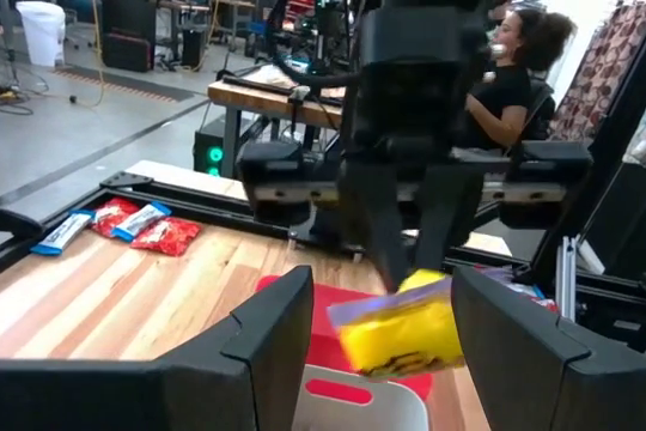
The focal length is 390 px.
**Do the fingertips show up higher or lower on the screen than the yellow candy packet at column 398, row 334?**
The fingertips are higher in the image.

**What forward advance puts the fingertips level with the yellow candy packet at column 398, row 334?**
The yellow candy packet at column 398, row 334 is 2.2 centimeters ahead.

